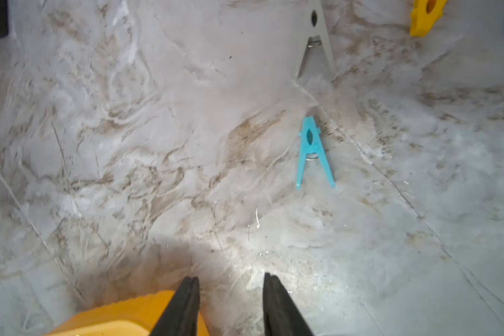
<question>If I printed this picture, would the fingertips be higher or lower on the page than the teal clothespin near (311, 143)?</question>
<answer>lower</answer>
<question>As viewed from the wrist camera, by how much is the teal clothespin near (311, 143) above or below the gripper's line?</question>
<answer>up 17 mm</answer>
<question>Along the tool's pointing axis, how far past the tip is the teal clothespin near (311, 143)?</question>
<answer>105 mm</answer>
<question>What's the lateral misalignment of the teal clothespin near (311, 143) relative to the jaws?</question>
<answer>right 62 mm</answer>
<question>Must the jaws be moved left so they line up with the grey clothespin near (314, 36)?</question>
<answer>nope</answer>
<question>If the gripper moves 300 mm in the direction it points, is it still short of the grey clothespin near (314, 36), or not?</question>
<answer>nope</answer>
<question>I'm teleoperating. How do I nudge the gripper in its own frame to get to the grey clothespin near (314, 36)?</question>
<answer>right 61 mm, up 88 mm, forward 133 mm</answer>
